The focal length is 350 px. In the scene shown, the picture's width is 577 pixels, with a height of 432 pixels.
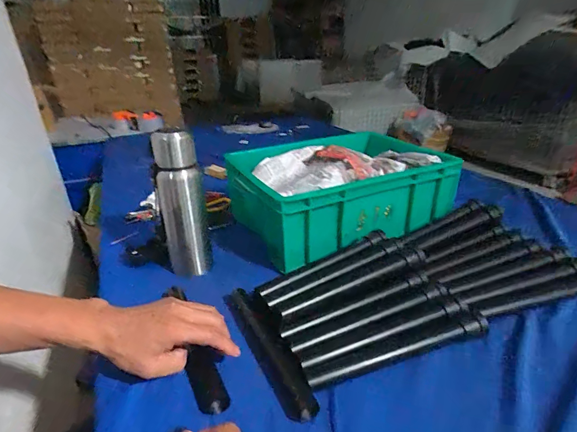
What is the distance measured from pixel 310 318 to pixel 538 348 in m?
0.286

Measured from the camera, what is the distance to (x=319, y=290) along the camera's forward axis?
19.55 inches

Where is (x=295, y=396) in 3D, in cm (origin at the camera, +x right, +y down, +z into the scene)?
(0.8, 19.8, 38.7)

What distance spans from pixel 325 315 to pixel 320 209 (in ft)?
0.572

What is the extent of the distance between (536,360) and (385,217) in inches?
12.15

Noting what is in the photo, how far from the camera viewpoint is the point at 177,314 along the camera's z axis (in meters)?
0.391

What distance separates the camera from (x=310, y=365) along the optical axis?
16.19 inches

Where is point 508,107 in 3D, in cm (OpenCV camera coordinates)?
(151.5, -74.9, 242.5)

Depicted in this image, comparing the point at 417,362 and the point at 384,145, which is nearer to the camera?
the point at 417,362

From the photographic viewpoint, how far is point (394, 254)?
55.7 cm

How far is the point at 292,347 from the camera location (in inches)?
17.17

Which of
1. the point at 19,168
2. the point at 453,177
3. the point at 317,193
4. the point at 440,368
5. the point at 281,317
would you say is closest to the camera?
the point at 440,368

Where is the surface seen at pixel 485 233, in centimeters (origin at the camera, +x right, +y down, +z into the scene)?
(35.6, 3.1, 63.7)

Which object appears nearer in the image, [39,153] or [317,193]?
[317,193]

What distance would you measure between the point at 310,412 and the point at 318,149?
1.806 ft

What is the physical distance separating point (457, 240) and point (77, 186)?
4.917 ft

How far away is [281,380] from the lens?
40.8 cm

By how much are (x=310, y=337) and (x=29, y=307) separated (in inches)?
12.33

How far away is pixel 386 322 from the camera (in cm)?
46.6

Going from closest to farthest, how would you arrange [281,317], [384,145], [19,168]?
[281,317] < [384,145] < [19,168]

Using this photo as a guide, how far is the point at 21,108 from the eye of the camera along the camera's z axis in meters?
1.185

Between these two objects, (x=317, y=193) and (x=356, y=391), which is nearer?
(x=356, y=391)

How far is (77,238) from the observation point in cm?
134.9
